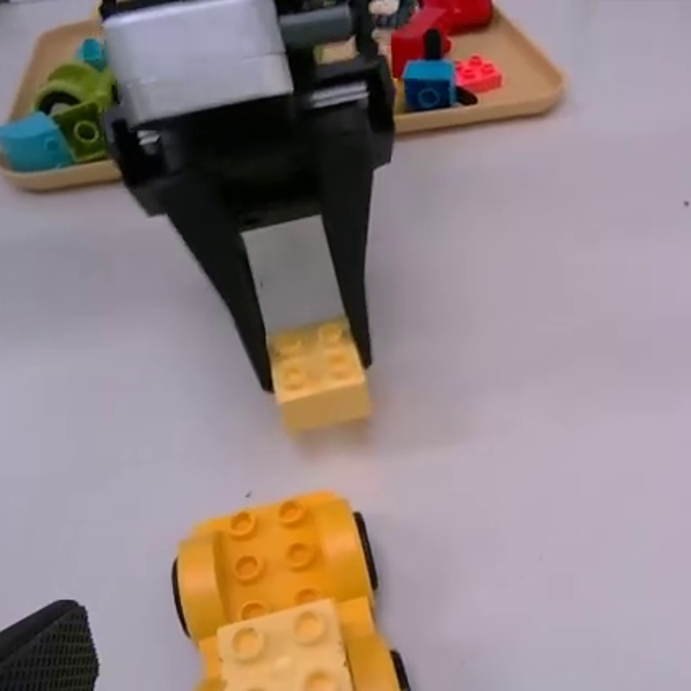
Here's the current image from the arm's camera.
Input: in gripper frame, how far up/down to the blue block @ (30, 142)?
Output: Move 4.6 centimeters up.
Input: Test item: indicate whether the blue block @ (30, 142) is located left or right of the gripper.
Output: Left, no doubt.
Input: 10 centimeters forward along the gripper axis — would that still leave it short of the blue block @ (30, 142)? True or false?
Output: true
